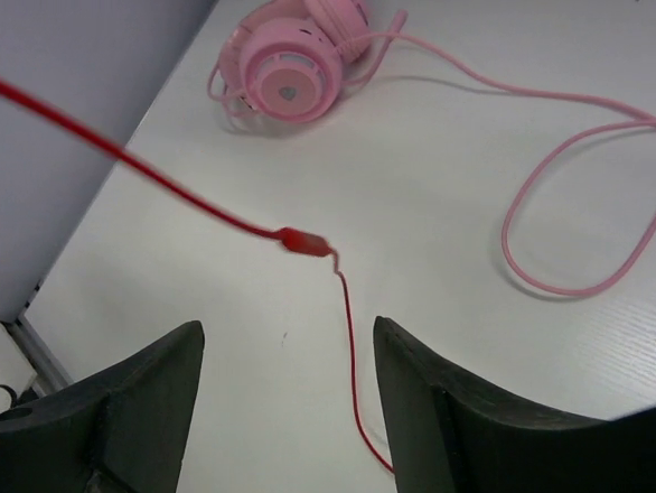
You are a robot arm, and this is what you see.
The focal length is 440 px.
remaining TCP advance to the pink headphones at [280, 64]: 13.1 inches.
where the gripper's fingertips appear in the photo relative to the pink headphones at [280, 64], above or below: Below.
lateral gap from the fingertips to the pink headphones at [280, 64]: Left by 0.6 inches.
